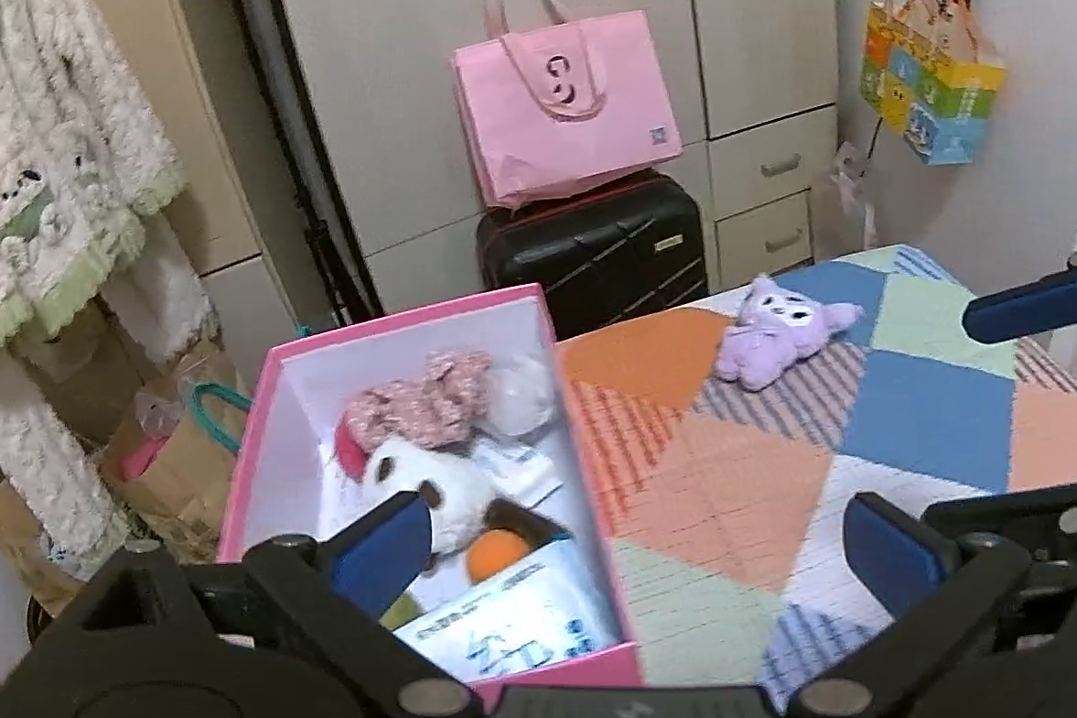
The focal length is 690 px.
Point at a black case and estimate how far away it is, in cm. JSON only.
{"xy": [619, 252], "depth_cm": 105.4}
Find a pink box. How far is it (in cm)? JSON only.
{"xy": [289, 484], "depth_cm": 41.5}
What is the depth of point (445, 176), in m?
1.103
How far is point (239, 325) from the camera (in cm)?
117.4
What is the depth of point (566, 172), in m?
1.027
